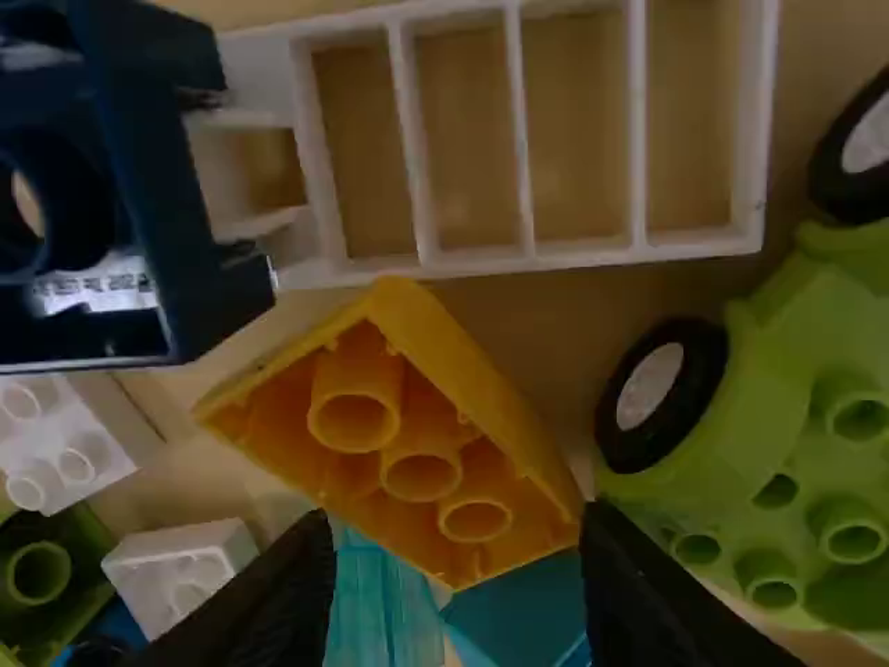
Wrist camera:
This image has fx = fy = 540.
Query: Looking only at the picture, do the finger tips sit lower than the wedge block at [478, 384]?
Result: Yes.
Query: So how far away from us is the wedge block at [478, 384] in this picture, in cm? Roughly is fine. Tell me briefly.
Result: Roughly 8 cm.
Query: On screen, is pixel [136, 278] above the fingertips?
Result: Yes.
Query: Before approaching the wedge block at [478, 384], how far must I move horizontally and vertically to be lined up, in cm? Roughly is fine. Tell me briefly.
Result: 0 cm to the right and 3 cm up.
